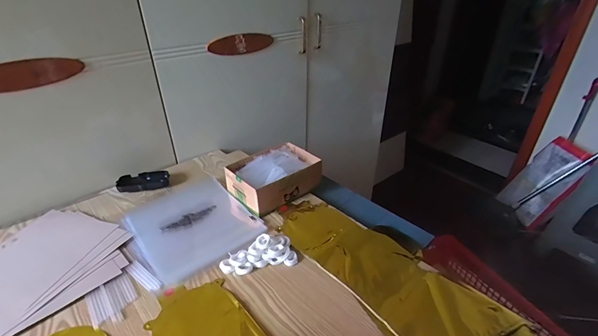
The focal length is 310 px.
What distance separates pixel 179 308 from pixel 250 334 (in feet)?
0.398

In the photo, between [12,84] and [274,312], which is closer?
[274,312]

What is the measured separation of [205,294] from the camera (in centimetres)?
49.8

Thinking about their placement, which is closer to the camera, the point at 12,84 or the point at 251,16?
the point at 12,84

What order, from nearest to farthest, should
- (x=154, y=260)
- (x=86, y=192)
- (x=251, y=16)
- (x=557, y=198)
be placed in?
(x=154, y=260) < (x=86, y=192) < (x=251, y=16) < (x=557, y=198)

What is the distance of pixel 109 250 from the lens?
57.2cm

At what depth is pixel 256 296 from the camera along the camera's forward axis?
498 millimetres

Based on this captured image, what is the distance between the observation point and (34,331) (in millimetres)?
447

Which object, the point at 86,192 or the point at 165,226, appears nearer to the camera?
the point at 165,226

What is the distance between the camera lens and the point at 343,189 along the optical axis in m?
0.763

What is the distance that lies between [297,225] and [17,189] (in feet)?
1.843

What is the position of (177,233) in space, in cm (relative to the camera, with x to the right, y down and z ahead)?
(-23.7, 12.8, 61.2)

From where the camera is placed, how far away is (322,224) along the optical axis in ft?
2.082

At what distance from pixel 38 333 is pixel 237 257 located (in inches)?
11.48

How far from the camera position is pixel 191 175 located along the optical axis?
2.600 feet

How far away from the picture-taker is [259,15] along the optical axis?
1034 millimetres

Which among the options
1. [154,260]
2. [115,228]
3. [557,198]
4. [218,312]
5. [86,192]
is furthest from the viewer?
[557,198]

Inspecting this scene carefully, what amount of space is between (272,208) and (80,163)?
439 mm

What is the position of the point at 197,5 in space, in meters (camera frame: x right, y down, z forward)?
(-0.339, -0.547, 1.057)

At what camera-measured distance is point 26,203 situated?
2.106 feet

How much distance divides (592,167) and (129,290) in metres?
2.405

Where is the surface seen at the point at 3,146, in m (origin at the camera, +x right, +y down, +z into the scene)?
(-0.559, -0.041, 0.596)

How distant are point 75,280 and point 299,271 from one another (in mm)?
369
